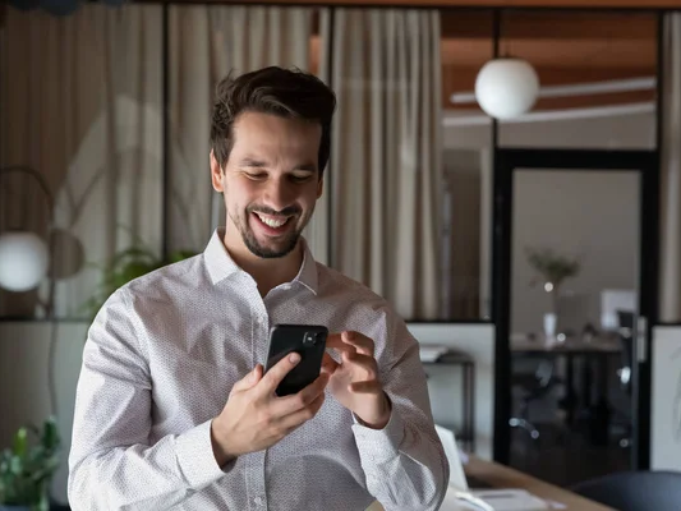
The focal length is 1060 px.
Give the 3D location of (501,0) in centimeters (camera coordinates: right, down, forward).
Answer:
(95, -150, 623)

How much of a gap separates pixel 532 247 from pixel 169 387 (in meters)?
5.11

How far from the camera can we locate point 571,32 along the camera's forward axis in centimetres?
636

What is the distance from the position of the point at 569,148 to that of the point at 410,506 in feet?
16.2

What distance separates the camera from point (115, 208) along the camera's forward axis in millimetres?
6127

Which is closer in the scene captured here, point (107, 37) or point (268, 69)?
point (268, 69)

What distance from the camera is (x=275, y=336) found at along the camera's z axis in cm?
139

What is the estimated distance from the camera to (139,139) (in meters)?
6.12

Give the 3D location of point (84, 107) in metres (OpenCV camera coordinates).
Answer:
(-1.47, -0.85, 6.09)

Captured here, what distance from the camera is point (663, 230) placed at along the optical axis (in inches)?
250

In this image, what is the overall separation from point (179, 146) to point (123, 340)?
15.4ft

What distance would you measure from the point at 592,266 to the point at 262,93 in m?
5.25

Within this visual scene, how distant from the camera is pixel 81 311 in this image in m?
6.14

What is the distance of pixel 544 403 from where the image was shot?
6924 millimetres

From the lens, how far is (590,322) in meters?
6.70

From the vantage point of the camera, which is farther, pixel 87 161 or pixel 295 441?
pixel 87 161

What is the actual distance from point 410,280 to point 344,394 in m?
4.77

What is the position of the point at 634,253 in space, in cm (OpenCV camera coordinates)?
(178, -1, 640)

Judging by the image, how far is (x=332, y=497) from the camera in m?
1.62

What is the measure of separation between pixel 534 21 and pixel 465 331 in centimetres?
191

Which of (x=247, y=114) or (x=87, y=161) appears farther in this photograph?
(x=87, y=161)
